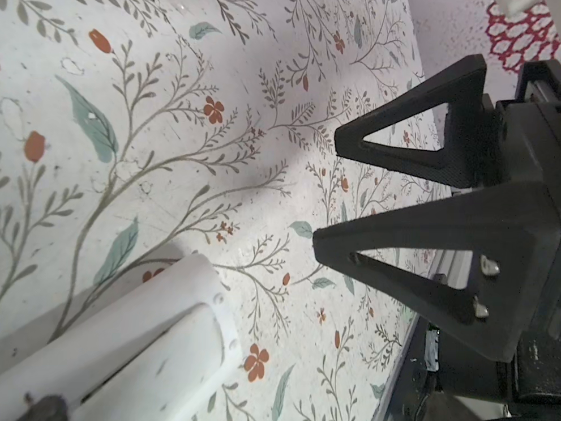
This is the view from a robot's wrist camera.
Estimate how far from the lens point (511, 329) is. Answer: 5.5 inches.
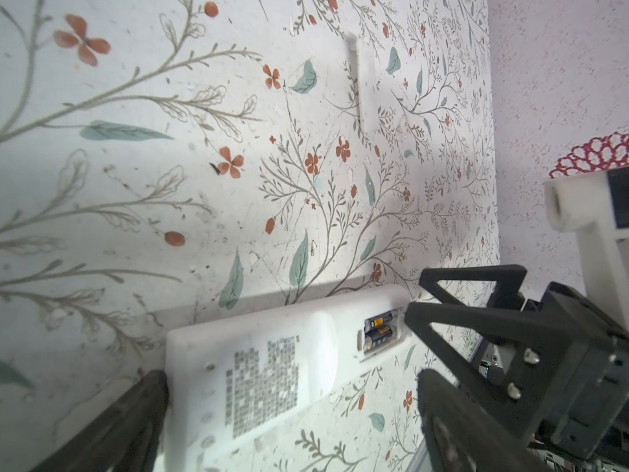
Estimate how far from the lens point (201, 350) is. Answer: 3.7 inches.
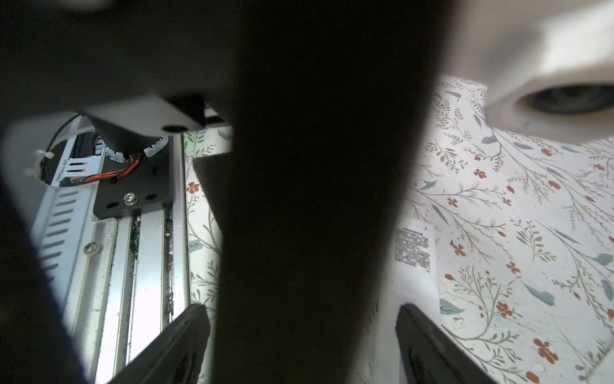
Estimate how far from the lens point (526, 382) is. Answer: 7.6 inches.
